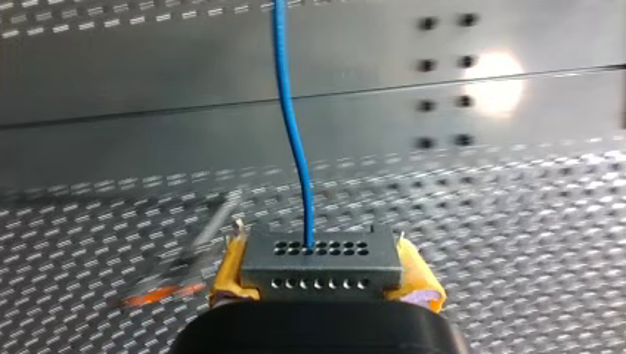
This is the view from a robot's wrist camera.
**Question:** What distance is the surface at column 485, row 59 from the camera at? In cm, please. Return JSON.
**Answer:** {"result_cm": 34.5}

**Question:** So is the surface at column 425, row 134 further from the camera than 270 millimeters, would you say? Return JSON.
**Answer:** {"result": true}

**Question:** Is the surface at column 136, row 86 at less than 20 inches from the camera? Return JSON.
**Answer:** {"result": true}

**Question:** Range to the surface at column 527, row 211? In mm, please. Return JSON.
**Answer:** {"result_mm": 378}

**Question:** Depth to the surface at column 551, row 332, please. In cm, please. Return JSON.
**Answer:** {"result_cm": 40.2}

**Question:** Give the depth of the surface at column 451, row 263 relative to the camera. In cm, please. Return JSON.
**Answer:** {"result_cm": 38.8}

